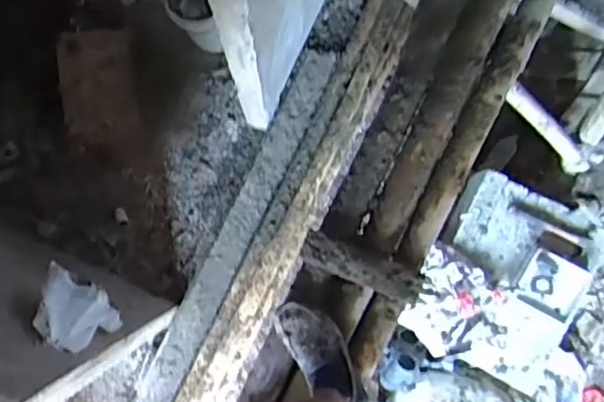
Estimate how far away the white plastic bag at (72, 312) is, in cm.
166.9
